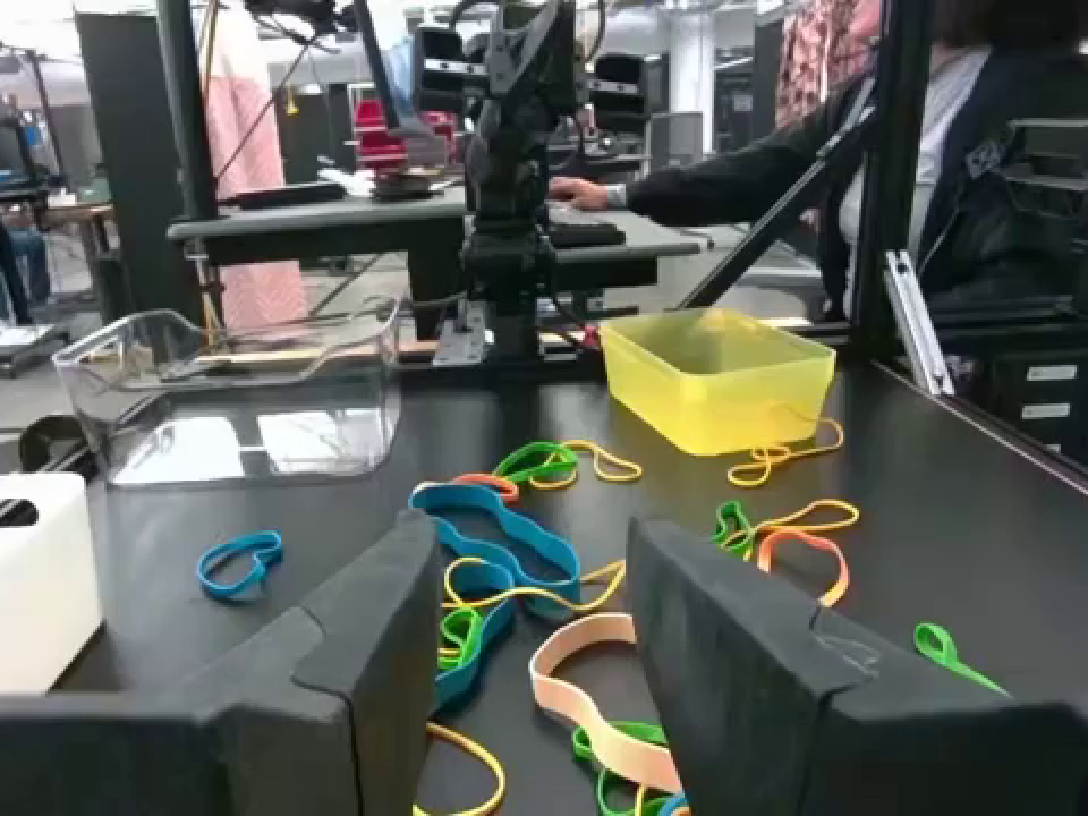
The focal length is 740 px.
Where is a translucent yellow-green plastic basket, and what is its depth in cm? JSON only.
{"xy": [721, 400], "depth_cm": 52.7}
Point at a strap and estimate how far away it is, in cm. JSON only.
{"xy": [264, 542], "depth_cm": 47.3}
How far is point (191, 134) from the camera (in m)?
1.106
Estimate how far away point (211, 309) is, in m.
1.218
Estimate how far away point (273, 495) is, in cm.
54.2
